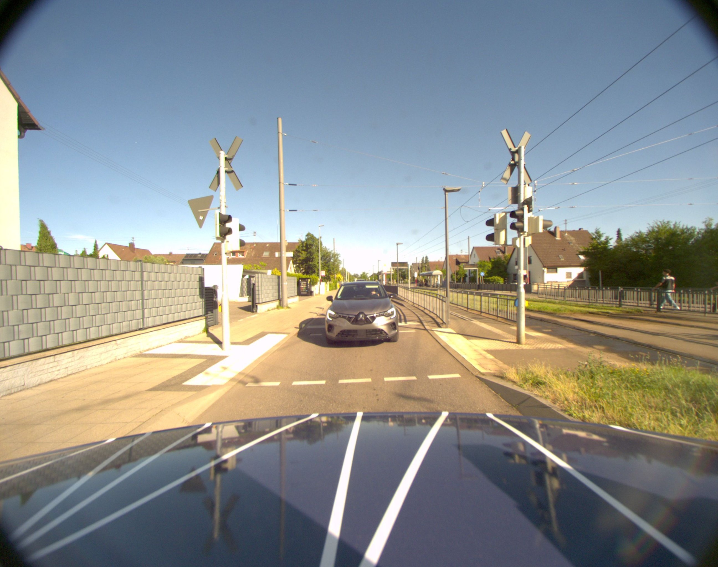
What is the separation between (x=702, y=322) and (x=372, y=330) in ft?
39.0

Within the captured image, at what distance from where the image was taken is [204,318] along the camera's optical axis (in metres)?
7.63

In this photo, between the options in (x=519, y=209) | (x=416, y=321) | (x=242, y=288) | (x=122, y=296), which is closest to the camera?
(x=122, y=296)

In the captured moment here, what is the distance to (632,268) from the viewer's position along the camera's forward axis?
22337 mm

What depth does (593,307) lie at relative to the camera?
12553 millimetres

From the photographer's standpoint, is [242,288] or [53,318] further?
[242,288]

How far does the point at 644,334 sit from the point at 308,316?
11.7 m

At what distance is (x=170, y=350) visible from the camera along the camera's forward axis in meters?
6.00

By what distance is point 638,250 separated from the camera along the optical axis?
74.2 feet

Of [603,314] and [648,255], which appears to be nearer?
[603,314]

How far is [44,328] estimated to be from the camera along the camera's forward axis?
369cm

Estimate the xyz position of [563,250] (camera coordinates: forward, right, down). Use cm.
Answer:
(4069, 3273, -576)

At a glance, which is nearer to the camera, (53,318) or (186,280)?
(53,318)

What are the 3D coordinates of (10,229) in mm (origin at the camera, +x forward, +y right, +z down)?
(7164, -9952, -1613)

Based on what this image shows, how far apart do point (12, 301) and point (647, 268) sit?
3339 cm

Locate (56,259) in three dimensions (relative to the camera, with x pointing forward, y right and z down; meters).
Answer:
(17.13, -20.66, -1.82)

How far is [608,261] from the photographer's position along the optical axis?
21.4 metres

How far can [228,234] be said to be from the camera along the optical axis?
5.71 metres

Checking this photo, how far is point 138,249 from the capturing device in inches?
2063

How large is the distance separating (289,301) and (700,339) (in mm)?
17170

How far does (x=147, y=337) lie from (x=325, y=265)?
36534 mm

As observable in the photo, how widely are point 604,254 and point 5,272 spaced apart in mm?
30938

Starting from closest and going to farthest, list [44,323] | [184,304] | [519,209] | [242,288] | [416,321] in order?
[44,323]
[519,209]
[184,304]
[416,321]
[242,288]
